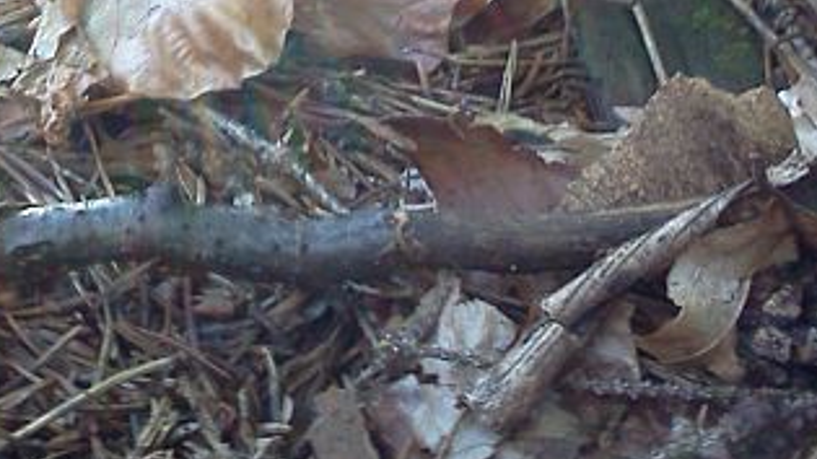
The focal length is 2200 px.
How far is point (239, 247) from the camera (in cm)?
40.3
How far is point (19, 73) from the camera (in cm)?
44.1
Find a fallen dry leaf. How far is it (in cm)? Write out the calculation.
Location: (177, 16)
Edges: (37, 35), (291, 1)
Size in pixels = sqrt((291 - 37)^2 + (35 - 1)^2) = 256 px
Physical size ≈ 5.1 cm
Depth = focal length * physical size / size in pixels = 2200 * 5.1 / 256 = 43.8 cm
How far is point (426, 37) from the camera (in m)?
0.451
